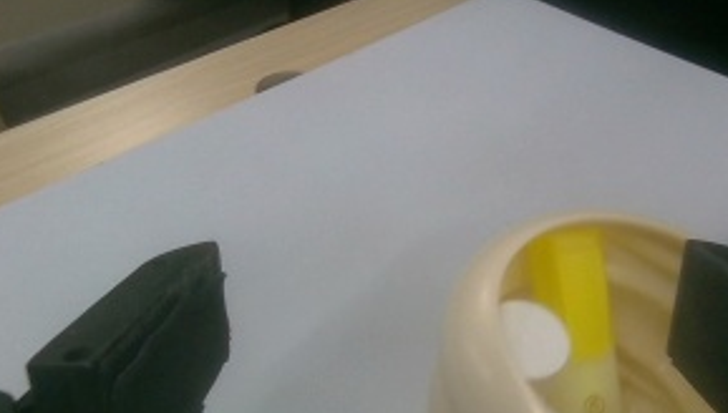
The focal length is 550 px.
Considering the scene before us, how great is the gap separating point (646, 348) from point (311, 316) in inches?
5.60

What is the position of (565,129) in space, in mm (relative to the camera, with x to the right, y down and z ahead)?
(137, -52, 367)

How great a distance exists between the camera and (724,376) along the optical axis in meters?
0.08

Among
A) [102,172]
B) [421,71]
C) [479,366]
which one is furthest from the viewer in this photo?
[421,71]

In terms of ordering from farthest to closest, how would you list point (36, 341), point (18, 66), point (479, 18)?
point (18, 66)
point (479, 18)
point (36, 341)

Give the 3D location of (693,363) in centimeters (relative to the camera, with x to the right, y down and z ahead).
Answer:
(5.5, 2.6, 8.7)

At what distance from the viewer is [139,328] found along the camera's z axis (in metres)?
0.07

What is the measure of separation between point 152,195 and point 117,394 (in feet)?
0.87

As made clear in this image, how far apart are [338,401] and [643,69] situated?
364 mm

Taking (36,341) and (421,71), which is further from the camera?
(421,71)

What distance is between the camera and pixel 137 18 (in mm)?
1814

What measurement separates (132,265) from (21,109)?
1427mm

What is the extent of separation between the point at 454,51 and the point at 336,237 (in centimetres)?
22.3

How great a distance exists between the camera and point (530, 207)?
311mm

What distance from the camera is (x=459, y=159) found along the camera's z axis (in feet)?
1.12

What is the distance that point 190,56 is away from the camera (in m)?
1.67

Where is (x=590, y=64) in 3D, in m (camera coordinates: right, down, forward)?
(0.182, -0.114, 0.432)

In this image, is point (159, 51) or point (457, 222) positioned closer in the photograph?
point (457, 222)

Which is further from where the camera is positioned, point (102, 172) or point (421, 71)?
point (421, 71)

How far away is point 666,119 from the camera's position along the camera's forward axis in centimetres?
37.8

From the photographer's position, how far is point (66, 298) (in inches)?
10.21

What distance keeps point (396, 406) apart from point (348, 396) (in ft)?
0.07

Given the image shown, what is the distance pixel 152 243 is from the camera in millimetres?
286
